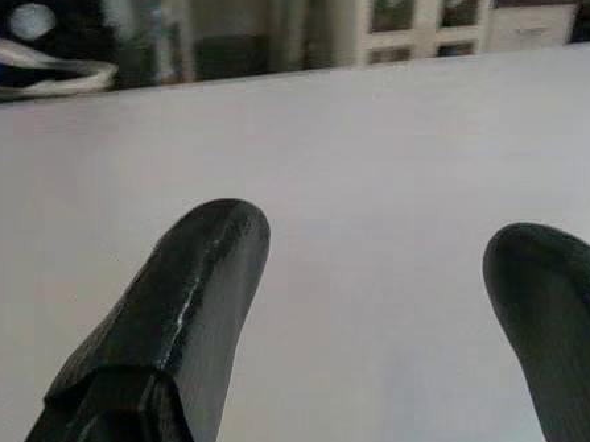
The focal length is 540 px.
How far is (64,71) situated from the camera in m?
0.769

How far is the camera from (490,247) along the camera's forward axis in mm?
102

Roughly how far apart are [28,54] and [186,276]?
2.695ft

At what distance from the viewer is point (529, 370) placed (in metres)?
0.091

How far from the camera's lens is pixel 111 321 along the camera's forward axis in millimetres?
70

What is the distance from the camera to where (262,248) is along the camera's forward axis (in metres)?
0.109

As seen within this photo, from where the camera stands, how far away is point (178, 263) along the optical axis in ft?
0.251

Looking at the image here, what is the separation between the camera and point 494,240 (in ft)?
0.326

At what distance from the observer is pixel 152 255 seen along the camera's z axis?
0.082m

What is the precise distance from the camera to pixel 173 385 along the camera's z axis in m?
0.063

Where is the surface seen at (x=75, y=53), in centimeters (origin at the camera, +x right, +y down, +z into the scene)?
(-35.3, -27.2, 89.6)

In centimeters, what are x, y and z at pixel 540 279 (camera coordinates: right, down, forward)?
(3.8, 0.9, 8.1)

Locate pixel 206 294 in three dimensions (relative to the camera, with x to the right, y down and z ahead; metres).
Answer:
(-0.011, 0.010, 0.073)
